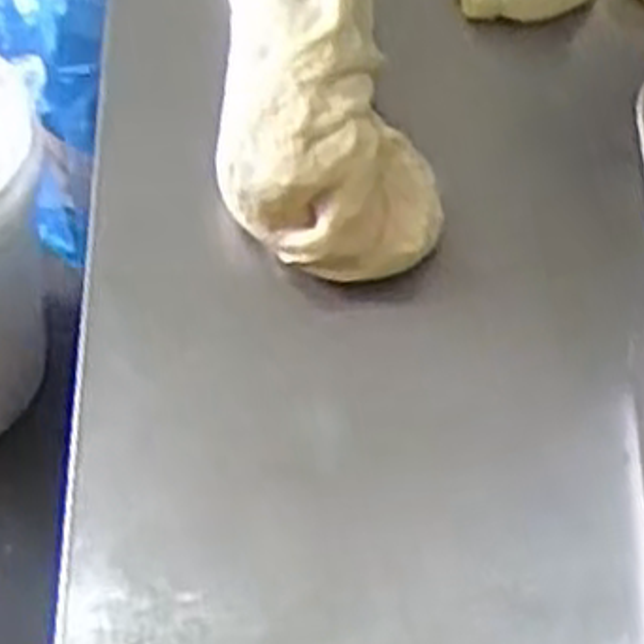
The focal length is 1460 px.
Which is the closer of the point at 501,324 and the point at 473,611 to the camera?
the point at 473,611

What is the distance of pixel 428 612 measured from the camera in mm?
551

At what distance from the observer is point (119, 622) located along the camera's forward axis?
0.550 m

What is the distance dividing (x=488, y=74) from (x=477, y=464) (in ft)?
0.904

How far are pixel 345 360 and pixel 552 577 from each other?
5.36 inches

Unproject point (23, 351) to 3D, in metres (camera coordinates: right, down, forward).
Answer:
(-0.282, 0.027, 1.387)

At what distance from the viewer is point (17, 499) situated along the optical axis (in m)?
1.420

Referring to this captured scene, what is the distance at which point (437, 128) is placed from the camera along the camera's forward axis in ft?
2.655

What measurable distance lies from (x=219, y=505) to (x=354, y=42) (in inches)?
8.90

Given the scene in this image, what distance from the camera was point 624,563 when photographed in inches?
21.56

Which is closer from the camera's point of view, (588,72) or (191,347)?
(191,347)

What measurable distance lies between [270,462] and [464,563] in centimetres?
9.4

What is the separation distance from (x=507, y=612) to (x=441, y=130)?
342mm

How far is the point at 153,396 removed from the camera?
623 mm

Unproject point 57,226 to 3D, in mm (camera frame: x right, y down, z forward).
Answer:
(-296, -107, 1632)

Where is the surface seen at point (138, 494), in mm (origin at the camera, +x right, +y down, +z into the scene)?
(-74, 69, 598)

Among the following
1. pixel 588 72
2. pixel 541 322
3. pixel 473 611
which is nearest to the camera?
pixel 473 611

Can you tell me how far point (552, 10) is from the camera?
777mm

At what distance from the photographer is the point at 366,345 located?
0.636 meters

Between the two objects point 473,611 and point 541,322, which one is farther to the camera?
point 541,322

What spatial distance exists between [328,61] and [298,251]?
0.094 metres

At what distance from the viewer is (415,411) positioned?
0.614 m

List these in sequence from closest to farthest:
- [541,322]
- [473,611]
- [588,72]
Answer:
1. [473,611]
2. [541,322]
3. [588,72]
